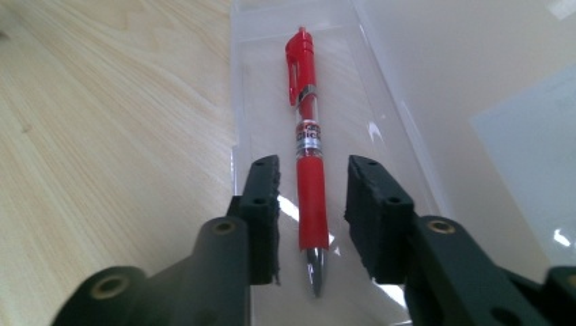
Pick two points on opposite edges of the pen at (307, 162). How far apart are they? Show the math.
Actual size ≈ 1.0 cm
Endpoints: (296, 163), (320, 161)
Size in pixels = sqrt((320 - 296)^2 + (163 - 161)^2) = 24 px
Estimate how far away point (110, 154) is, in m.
0.152
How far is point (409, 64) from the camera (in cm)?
16.8
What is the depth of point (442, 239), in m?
0.066
